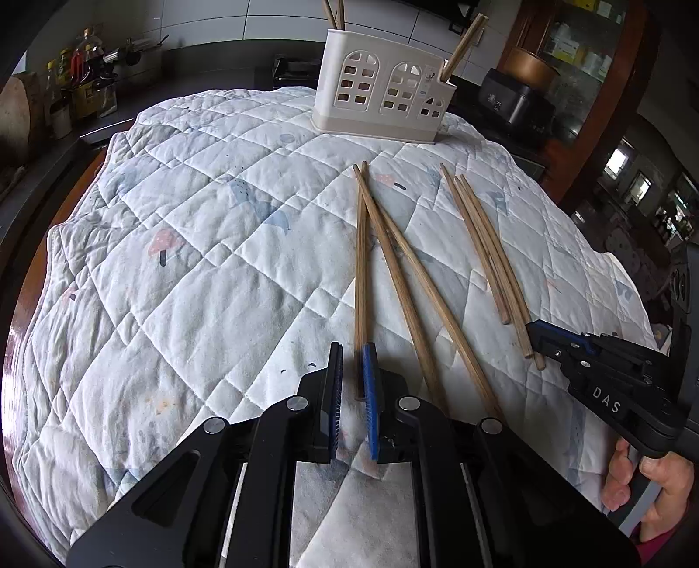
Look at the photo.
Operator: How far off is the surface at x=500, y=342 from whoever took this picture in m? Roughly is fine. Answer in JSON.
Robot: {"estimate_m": 0.17}
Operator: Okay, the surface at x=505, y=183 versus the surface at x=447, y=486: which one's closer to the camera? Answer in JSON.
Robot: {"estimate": "surface at x=447, y=486"}
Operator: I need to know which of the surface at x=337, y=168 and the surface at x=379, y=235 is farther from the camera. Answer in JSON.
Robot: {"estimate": "surface at x=337, y=168"}
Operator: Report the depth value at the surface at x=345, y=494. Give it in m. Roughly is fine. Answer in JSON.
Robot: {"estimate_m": 0.10}
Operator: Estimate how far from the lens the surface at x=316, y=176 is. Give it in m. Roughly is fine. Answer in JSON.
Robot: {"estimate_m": 0.24}
